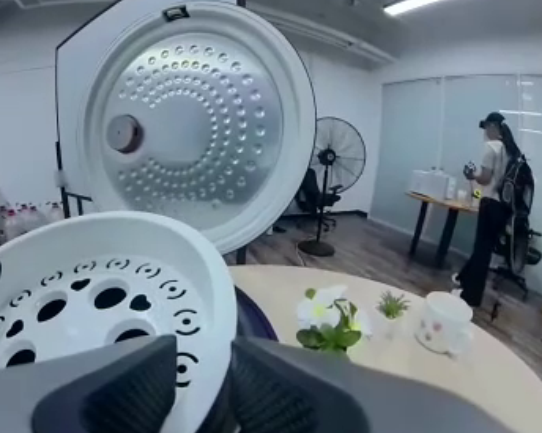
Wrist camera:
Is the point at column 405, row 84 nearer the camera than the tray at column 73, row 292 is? no
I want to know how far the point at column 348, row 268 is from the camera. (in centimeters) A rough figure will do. 242 centimeters
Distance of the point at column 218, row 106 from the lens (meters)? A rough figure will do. 0.21 meters
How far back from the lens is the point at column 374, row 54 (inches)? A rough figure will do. 134 inches
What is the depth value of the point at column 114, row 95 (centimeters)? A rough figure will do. 21 centimeters
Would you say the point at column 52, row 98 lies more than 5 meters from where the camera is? no
